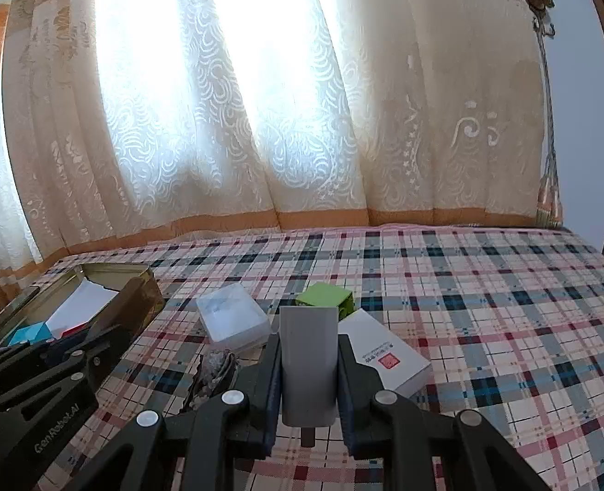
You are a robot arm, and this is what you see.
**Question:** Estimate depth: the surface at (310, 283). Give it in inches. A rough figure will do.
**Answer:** 12 inches

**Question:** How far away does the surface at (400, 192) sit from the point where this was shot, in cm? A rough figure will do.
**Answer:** 41 centimeters

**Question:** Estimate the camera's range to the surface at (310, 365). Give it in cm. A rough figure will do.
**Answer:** 10 centimeters

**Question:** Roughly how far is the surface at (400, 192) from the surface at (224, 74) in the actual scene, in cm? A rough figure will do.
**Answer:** 32 centimeters

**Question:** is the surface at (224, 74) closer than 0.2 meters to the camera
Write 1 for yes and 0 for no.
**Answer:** 0

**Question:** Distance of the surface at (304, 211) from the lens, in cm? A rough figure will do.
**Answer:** 45 centimeters

